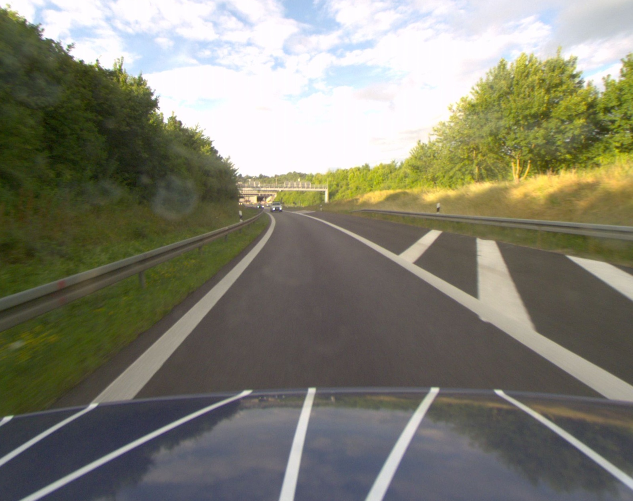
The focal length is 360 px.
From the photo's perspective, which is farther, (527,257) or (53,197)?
(53,197)

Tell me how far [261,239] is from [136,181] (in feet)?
22.4

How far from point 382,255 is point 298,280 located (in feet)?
11.8

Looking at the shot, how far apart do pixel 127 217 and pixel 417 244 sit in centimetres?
1039

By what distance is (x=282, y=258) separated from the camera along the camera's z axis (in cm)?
1104

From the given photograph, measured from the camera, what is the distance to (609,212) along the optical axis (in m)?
13.1

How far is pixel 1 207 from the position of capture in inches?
337

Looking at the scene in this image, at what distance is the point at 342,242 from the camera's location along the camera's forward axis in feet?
48.3

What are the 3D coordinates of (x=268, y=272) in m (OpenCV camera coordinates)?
(-1.16, 0.50, 8.91)

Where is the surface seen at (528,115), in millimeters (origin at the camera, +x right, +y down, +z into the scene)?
(13368, -8478, 22110)

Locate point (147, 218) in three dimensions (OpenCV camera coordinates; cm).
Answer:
(-760, -150, 1619)

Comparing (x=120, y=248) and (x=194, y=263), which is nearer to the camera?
(x=194, y=263)

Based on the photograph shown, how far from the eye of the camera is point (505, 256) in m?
9.82

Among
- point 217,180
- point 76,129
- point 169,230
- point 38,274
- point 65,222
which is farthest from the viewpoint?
point 217,180

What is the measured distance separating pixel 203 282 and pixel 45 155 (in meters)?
8.66

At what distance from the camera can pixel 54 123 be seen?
1165cm

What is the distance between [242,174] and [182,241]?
3759 cm

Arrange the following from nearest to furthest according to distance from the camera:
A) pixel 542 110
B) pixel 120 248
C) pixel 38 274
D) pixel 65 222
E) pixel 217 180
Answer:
pixel 38 274
pixel 65 222
pixel 120 248
pixel 542 110
pixel 217 180

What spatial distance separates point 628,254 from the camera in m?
8.09

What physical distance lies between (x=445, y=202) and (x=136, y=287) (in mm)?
24035

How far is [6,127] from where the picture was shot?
361 inches

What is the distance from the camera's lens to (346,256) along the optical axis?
1086 cm

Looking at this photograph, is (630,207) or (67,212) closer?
(67,212)
